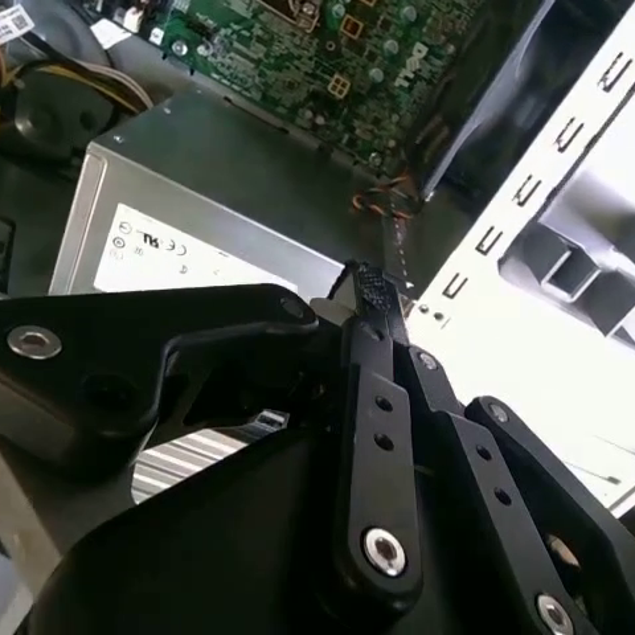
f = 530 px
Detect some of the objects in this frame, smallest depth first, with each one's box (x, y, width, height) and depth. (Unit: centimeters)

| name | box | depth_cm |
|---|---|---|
| silver power supply unit | [50, 90, 334, 209] | 20.5 |
| green circuit board | [143, 0, 340, 175] | 31.1 |

